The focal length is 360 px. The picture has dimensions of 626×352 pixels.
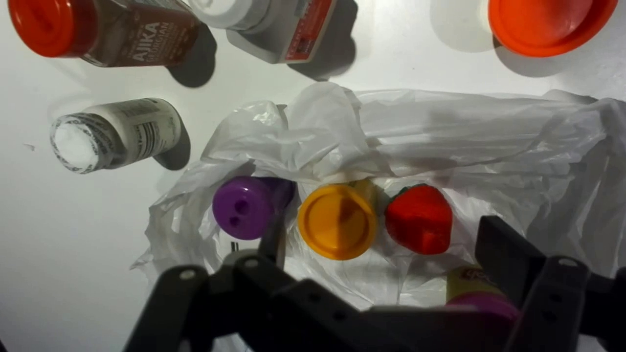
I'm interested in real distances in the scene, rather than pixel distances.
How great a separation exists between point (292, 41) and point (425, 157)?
11.1 centimetres

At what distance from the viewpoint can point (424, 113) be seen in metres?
0.218

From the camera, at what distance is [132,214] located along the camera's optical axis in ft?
1.170

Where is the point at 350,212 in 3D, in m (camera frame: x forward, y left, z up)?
(0.228, -0.023, -0.022)

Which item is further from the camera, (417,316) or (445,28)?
(445,28)

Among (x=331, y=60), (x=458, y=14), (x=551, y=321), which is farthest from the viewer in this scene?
(x=331, y=60)

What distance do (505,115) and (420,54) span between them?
66mm

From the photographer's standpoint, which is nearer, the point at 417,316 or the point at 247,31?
the point at 417,316

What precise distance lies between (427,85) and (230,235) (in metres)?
0.176

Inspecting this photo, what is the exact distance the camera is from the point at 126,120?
0.822ft

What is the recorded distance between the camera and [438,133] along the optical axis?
215 mm

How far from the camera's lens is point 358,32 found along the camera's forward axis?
0.240 metres

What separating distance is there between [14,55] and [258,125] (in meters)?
0.277

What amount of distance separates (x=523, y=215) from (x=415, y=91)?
110 mm

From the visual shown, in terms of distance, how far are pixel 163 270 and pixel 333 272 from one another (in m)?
0.133

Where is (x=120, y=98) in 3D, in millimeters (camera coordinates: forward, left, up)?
(315, 171, 70)

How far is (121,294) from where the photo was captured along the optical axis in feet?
1.322

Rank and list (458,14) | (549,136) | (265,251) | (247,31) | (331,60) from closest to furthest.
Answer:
1. (265,251)
2. (247,31)
3. (549,136)
4. (458,14)
5. (331,60)

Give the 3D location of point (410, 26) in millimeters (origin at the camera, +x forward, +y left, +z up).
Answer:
(230, -61, 97)

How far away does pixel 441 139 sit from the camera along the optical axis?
0.713 ft

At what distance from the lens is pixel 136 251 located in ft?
1.223

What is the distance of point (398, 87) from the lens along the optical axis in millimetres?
243
